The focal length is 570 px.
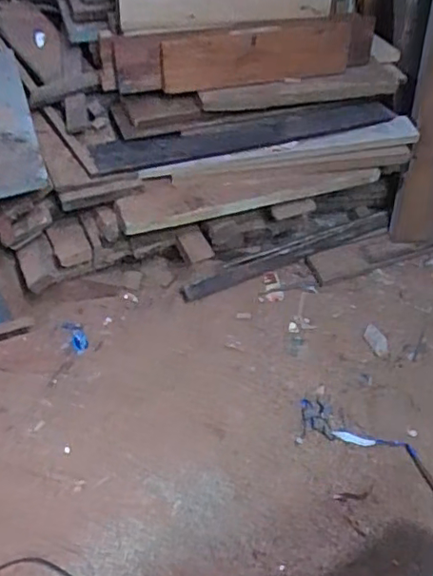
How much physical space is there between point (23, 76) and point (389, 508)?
1.401m

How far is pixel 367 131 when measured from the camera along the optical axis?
59.14 inches

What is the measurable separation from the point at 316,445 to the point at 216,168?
72.3cm

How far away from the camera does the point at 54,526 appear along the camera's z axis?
129.2cm

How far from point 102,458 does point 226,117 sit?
34.53 inches

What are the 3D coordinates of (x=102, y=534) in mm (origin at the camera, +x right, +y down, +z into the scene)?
(-256, 553, 1265)

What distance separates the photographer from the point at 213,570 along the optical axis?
1224mm

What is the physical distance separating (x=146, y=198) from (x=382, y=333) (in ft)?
2.461

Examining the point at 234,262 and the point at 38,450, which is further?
the point at 234,262

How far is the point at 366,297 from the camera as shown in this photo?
5.595ft

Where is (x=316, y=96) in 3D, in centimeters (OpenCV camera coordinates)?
(25.4, -48.6, 148.3)

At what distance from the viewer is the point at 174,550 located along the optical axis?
48.65 inches

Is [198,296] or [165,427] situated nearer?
[165,427]

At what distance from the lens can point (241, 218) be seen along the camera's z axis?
4.931 feet

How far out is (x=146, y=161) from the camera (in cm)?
132.3

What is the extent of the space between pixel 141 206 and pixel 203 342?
431mm

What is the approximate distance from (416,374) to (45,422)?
3.221ft

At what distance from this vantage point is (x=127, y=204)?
134.0 cm

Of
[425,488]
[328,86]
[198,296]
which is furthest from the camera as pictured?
[198,296]

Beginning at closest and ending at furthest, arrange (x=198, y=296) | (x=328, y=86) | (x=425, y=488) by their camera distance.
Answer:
1. (x=425, y=488)
2. (x=328, y=86)
3. (x=198, y=296)

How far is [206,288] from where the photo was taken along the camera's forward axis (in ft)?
5.425

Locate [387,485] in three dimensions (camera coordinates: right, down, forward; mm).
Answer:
(410, 473, 1353)

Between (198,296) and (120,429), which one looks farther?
(198,296)
